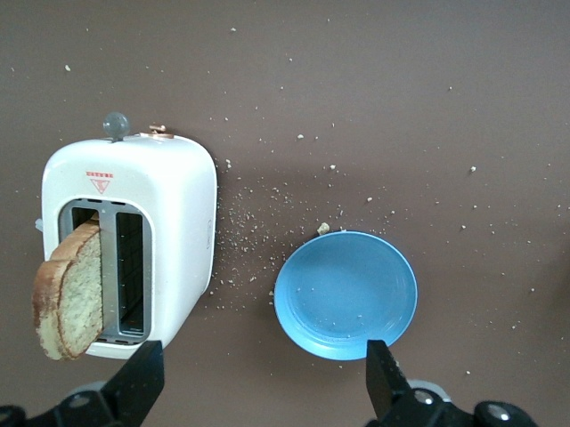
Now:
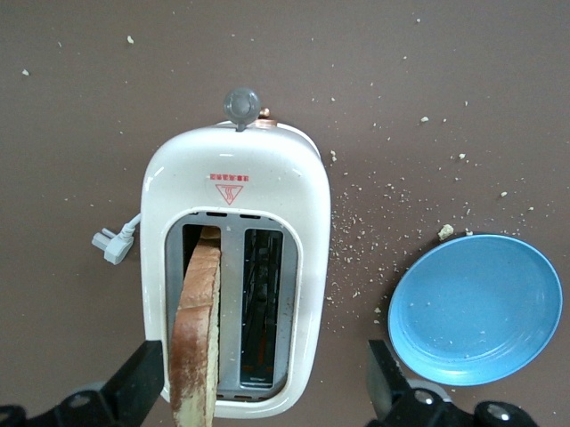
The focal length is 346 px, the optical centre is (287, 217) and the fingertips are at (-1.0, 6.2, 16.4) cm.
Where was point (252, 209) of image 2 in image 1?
[117, 198]
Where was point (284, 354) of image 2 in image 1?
[149, 308]
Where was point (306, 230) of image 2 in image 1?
[156, 214]
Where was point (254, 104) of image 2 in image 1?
[124, 123]
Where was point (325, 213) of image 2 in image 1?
[177, 203]
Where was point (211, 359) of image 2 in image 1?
[81, 302]
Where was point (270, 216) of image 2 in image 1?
[131, 203]
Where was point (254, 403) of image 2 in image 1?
[128, 346]
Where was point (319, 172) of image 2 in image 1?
[172, 173]
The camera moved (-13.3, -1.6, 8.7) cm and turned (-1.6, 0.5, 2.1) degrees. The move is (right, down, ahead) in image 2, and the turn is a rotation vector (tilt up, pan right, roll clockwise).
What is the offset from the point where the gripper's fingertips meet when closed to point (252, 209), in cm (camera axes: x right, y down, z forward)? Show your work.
In image 1: (117, 198)
Lens distortion: small
Without the rotation = (117, 198) rotated by (1.6, -0.5, -2.1) degrees = (112, 195)
Shift in x = 112 - 252 = -140 px
Pixels from centre = 112 - 287 = -175 px
Depth = (focal length · move right - pixels from centre · move ahead) / shift = (346 · (-13.3) - (-175) · 8.7) / (-140) = (-4601.8 - (-1522.5)) / (-140) = -3079.3 / (-140) = 22.0 cm
Right of the camera = (x - centre x) · depth / focal length = (252 - 287) · 22.0 / 346 = -2.2 cm
Down from the camera = (y - centre y) · depth / focal length = (209 - 217) · 22.0 / 346 = -0.5 cm
Offset = (right, down, depth) - fingertips = (-2.2, -0.5, 22.0) - (-1.0, 6.2, 16.4) = (-1.2, -6.7, 5.6) cm
If I closed now, would that point be between the fingertips? no
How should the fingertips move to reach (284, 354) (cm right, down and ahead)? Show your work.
In image 1: (149, 308)
Lens distortion: small
Without the rotation = (149, 308) rotated by (1.6, -0.5, -2.1) degrees = (150, 303)
Shift in x = 150 - 284 = -134 px
Pixels from centre = 150 - 287 = -137 px
Depth = (focal length · move right - pixels from centre · move ahead) / shift = (346 · (-13.3) - (-137) · 8.7) / (-134) = (-4601.8 - (-1191.9)) / (-134) = -3409.9 / (-134) = 25.4 cm
Right of the camera = (x - centre x) · depth / focal length = (284 - 287) · 25.4 / 346 = -0.2 cm
Down from the camera = (y - centre y) · depth / focal length = (354 - 217) · 25.4 / 346 = 10.1 cm
Offset = (right, down, depth) - fingertips = (-0.2, 10.1, 25.4) - (-1.0, 6.2, 16.4) = (0.8, 3.9, 9.0) cm
If I closed now, would that point be between the fingertips? no
